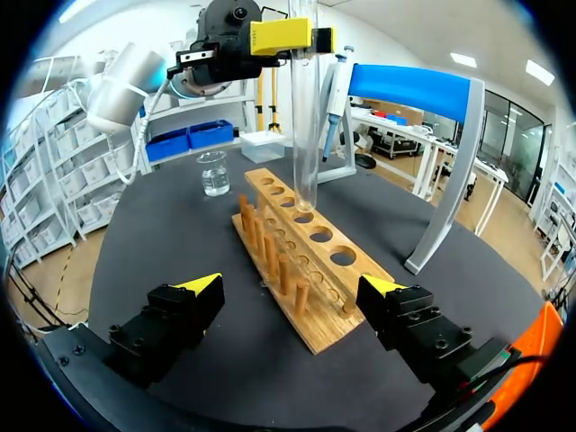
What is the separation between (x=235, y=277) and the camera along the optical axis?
22.3 centimetres

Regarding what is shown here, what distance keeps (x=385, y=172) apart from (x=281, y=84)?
6.090 feet

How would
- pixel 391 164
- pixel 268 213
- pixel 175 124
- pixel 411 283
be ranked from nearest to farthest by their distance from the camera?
pixel 411 283
pixel 268 213
pixel 175 124
pixel 391 164

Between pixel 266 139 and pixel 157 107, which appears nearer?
pixel 266 139

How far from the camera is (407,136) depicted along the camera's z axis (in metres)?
1.420

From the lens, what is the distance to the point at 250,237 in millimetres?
249

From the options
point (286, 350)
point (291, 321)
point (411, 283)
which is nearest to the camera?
point (286, 350)

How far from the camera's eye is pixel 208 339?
151 mm

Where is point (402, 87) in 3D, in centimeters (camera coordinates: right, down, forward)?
(16.0, -17.6, 19.7)

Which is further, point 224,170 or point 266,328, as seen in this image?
point 224,170

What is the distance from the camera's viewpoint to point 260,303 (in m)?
0.194

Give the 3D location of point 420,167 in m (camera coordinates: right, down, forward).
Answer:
(1.209, -0.395, 1.454)

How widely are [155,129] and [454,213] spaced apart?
2.482 metres

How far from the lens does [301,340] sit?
0.518 ft

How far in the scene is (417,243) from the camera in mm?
262

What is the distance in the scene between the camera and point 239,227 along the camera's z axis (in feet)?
0.933

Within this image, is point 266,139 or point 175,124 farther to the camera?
point 175,124

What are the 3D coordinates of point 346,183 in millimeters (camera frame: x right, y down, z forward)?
(127, -63, 432)

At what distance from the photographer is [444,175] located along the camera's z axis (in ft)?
8.023

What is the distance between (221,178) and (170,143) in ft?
4.666

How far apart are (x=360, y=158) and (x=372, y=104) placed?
1.784 m

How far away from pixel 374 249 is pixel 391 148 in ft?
10.142

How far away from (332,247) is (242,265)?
139 mm
